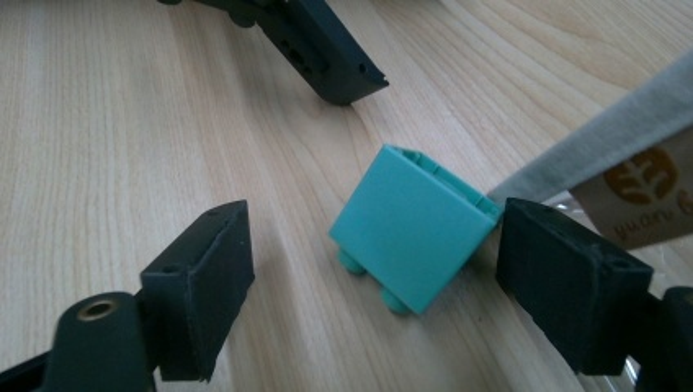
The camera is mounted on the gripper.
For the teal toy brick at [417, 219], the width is 2.8 centimetres.
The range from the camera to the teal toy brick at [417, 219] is 7.6 centimetres.
